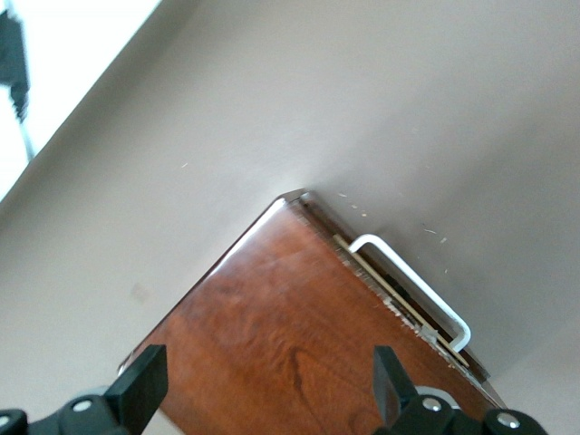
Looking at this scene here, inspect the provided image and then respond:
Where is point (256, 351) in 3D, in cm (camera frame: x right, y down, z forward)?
(-3.6, 13.0, 35.2)

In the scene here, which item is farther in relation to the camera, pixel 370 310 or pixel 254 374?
pixel 254 374

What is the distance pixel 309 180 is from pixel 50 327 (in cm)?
52.7

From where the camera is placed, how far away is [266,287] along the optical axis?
13.49 inches

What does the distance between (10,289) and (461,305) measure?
29.98 inches

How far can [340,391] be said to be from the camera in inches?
13.65

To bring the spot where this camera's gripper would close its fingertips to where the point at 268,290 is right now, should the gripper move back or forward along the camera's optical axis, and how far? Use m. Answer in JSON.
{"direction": "forward", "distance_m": 0.179}

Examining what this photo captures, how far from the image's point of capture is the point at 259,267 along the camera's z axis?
342 mm

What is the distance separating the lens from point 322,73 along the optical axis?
0.510m

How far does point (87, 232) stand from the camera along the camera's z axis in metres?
0.586

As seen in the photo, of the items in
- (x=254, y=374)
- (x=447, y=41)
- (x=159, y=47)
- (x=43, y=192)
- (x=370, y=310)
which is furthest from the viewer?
(x=43, y=192)

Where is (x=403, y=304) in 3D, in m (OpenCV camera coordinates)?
(0.124, 0.092, 0.391)

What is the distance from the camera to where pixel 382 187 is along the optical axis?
52.1 centimetres

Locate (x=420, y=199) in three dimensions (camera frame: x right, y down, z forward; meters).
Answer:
(0.187, -0.032, 0.517)

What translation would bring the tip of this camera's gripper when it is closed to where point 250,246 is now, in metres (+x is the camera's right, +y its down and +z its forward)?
(-0.030, -0.038, 0.176)

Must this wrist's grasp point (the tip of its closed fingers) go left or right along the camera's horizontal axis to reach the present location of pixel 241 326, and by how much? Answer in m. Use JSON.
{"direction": "left", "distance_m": 0.041}

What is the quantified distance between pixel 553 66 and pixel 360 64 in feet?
0.846

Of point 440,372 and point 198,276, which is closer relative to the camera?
point 440,372

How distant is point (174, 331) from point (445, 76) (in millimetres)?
480

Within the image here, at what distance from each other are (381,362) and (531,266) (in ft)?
1.619

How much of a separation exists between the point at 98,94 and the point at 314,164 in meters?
0.362

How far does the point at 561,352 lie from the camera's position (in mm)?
522

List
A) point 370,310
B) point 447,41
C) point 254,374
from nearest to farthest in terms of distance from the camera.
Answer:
point 370,310 < point 254,374 < point 447,41

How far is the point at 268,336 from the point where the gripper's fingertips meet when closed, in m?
0.192

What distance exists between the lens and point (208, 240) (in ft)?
1.849

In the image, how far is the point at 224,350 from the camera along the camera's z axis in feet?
1.166

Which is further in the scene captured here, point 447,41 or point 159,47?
point 159,47
